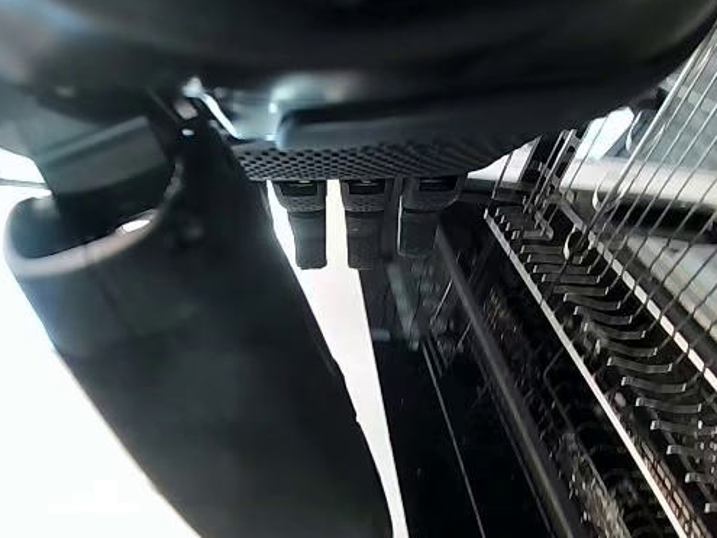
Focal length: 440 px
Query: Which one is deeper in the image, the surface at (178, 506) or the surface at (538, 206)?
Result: the surface at (538, 206)
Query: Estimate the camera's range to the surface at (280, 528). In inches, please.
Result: 2.6 in
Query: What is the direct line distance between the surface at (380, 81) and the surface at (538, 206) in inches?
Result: 25.1 in
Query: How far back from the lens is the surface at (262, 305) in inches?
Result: 2.2 in
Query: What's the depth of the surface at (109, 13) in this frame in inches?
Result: 1.6 in
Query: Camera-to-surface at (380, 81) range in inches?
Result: 2.0 in
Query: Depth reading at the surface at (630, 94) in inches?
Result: 2.3 in
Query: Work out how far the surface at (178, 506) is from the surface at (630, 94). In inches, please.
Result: 3.2 in
